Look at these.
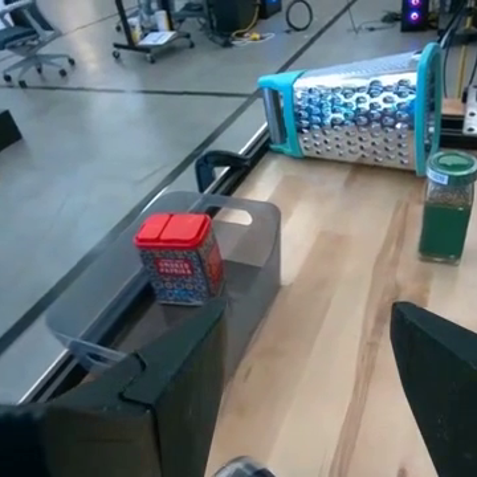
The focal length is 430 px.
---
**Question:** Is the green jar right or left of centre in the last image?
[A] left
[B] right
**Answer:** B

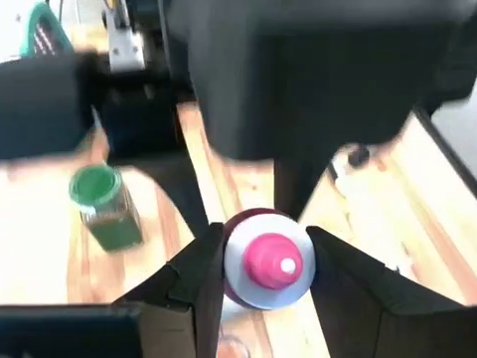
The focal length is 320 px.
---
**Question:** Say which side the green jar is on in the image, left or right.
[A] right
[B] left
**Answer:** B

